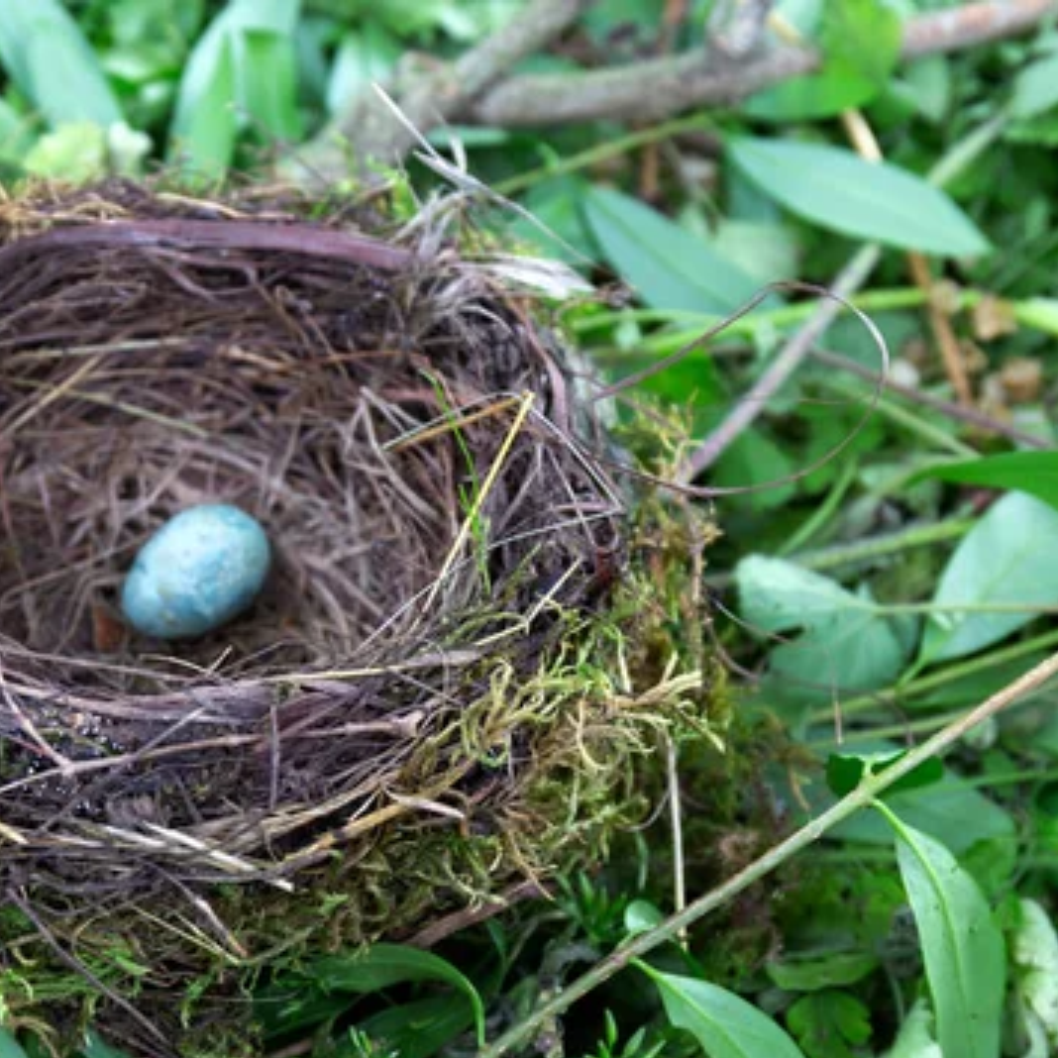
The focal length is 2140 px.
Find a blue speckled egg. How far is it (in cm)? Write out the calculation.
Position in the image: (197, 572)
Opposite edges: (132, 625), (257, 524)
Size in pixels = √((257 − 132)² + (625 − 524)²) = 161 px
Physical size ≈ 2.8 cm
Depth = focal length × physical size / size in pixels = 2140 × 2.8 / 161 = 37.2 cm
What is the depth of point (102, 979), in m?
0.312
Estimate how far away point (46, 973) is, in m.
0.311
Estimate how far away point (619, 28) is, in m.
0.464
